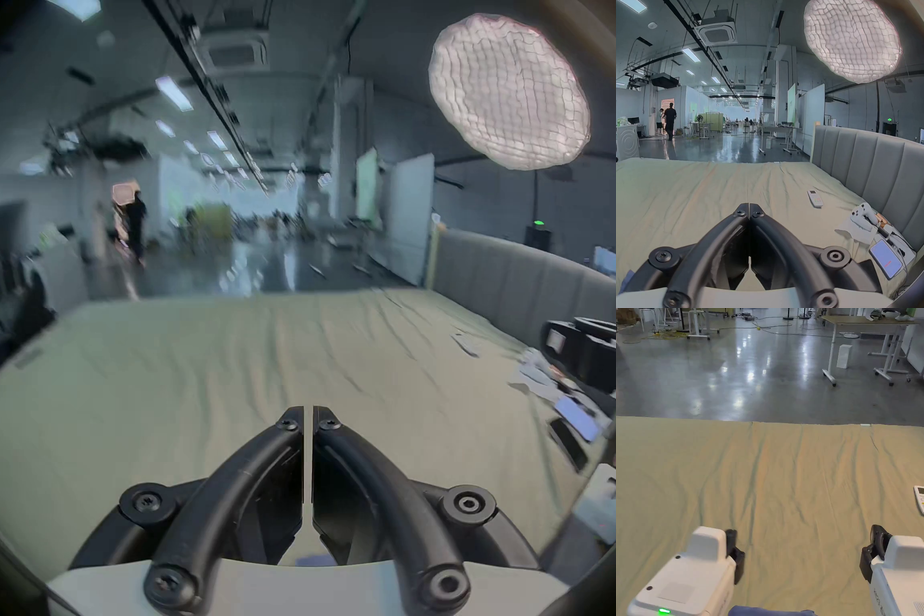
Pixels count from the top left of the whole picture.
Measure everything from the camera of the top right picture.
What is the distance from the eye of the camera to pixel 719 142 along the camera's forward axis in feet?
14.644

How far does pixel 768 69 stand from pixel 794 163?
6.838 m

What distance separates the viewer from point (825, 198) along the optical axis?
590 millimetres

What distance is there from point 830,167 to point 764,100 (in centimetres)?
661.4

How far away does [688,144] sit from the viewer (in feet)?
12.546

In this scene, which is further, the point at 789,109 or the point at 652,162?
the point at 789,109

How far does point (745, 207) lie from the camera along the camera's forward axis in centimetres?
9.7

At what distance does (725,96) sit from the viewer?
20.751 ft

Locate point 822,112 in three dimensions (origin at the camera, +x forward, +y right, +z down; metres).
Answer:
(2.513, 1.171, -0.882)

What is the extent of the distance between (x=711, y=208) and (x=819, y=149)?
915mm

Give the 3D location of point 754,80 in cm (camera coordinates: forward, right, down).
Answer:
(708.1, -83.5, -466.9)

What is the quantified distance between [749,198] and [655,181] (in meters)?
0.580

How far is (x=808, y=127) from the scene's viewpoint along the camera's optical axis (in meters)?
3.287

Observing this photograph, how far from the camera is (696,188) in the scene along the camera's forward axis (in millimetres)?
564

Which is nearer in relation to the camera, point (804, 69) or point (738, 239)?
point (738, 239)

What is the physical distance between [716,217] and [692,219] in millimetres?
91

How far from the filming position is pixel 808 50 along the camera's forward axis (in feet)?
15.833

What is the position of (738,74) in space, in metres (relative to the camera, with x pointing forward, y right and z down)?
(6.547, -1.760, -4.963)

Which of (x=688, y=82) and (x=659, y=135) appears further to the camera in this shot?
(x=688, y=82)

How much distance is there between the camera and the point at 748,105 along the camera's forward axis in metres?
6.644

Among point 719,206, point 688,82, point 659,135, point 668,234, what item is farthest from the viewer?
point 688,82

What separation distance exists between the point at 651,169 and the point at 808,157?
326.9 centimetres

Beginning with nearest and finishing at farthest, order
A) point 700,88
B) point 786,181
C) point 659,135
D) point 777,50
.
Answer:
point 786,181
point 777,50
point 659,135
point 700,88
